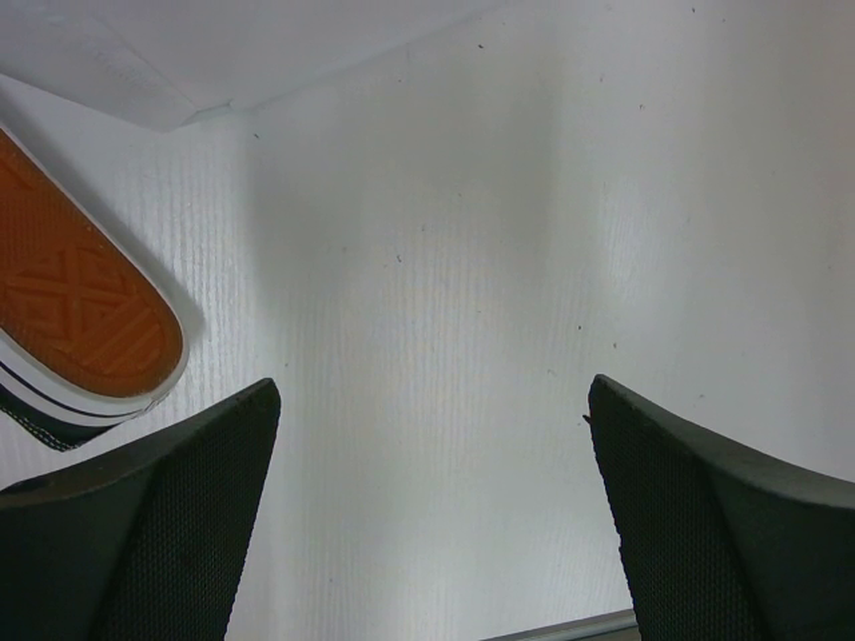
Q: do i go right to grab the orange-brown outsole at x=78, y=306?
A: nope
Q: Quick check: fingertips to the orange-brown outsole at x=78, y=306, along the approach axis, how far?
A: The approach depth from the fingertips to the orange-brown outsole at x=78, y=306 is about 1.9 inches.
